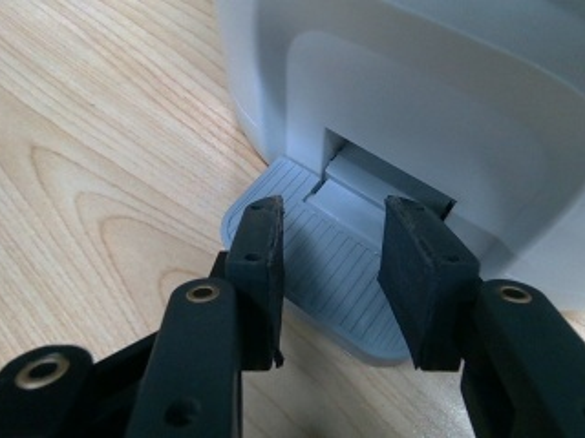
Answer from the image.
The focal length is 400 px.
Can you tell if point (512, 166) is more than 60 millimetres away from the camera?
yes
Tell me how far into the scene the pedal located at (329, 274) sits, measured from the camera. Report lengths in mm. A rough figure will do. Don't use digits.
one hundred two millimetres
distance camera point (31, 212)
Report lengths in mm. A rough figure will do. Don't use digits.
one hundred thirty-three millimetres
